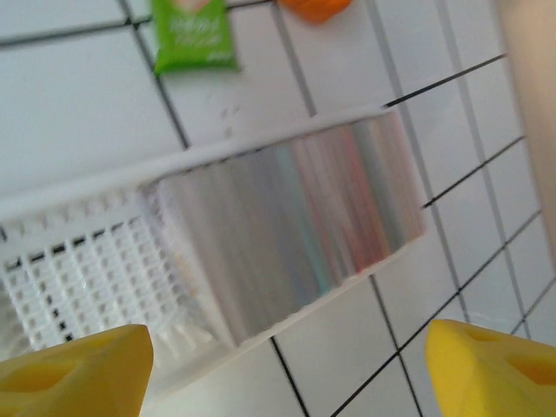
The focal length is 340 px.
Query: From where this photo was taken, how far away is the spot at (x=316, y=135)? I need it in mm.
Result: 185 mm
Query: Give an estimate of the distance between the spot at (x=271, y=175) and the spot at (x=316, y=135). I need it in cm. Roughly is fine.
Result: 4 cm
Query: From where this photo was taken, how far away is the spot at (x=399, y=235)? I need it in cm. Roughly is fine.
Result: 22 cm
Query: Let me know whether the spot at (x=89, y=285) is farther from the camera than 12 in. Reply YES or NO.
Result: NO
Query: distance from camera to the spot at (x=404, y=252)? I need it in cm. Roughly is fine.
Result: 30 cm
